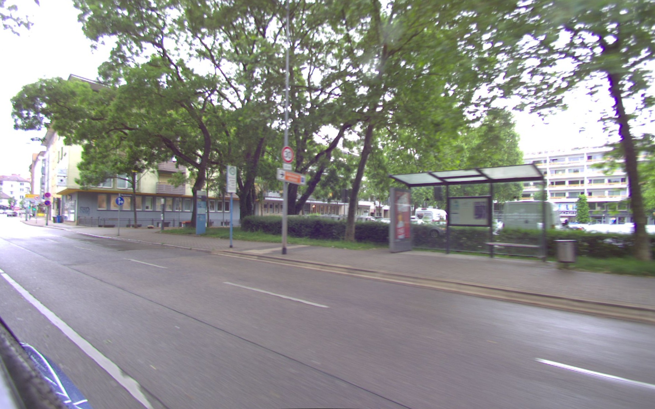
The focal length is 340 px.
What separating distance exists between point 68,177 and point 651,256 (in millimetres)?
44268

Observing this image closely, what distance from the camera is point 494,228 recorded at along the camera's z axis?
11.3 m

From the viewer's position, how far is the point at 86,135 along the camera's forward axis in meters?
22.7

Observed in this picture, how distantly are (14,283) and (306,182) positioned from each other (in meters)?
8.53

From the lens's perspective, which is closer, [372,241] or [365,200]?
[372,241]

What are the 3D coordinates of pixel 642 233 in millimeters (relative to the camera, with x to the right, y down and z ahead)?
(8830, 801, 9374)

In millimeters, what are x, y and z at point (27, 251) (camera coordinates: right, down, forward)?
(-11512, 1821, 13277)

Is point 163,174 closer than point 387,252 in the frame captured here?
No

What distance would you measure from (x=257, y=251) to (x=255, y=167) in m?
11.5

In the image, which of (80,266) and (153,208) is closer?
(80,266)

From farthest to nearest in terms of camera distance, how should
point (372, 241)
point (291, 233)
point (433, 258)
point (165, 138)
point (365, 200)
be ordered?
point (365, 200) → point (165, 138) → point (291, 233) → point (372, 241) → point (433, 258)

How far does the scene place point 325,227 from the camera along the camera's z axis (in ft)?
60.1

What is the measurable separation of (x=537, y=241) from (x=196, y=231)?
66.0 feet

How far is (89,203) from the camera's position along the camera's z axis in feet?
124

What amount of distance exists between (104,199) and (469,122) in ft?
138

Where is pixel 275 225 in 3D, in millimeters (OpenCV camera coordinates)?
(-2803, 1285, 20469)

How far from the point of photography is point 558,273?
8.35m

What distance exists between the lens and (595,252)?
11.2 m

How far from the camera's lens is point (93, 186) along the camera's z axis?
30698mm

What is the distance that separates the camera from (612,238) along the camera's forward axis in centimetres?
1086

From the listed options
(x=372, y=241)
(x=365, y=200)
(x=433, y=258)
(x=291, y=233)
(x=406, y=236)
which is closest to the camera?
(x=433, y=258)

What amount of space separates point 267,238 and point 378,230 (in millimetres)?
6018

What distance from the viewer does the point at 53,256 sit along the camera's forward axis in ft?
37.7
